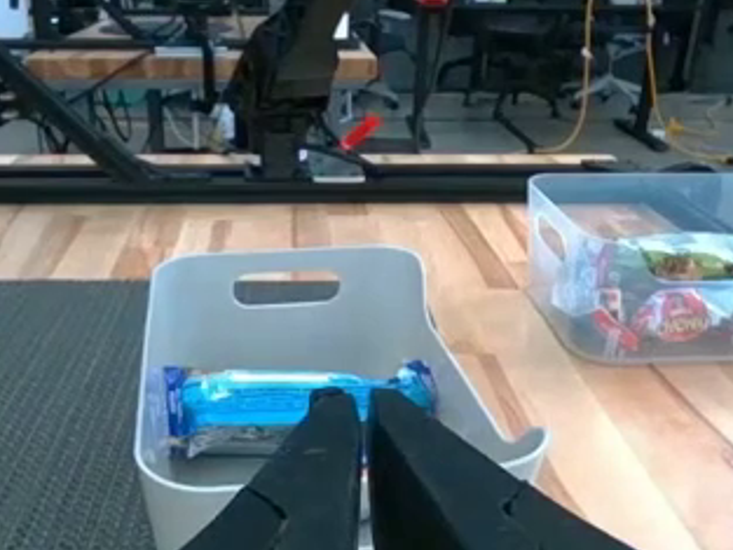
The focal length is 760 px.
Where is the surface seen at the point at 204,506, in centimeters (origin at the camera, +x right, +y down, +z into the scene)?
(-5.0, 7.2, 23.0)

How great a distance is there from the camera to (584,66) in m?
3.590

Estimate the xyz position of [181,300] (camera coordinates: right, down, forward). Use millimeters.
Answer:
(-96, 13, 388)

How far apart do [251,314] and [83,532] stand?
0.485ft

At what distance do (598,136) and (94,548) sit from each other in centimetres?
370.6

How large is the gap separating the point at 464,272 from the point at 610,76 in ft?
11.567

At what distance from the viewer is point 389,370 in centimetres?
43.2

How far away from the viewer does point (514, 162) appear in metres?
0.848

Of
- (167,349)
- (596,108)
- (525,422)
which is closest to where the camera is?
(167,349)

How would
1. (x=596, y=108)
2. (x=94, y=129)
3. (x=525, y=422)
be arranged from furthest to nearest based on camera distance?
(x=596, y=108)
(x=94, y=129)
(x=525, y=422)

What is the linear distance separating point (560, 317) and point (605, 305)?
1.65 inches

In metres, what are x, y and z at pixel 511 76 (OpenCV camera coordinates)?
(0.685, -0.951, 3.767)

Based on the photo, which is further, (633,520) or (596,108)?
(596,108)

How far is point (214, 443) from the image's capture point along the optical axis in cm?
35.6

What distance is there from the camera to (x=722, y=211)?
0.599 meters

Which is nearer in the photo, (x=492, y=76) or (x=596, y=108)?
(x=492, y=76)

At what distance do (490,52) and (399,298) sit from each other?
3.488 m

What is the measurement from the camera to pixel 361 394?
37.9cm

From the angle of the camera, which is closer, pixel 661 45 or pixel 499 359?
pixel 499 359

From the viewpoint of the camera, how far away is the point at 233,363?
1.389 feet

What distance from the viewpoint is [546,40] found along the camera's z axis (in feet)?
12.139

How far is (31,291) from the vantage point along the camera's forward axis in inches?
21.23

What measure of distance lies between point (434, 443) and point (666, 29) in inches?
167.44
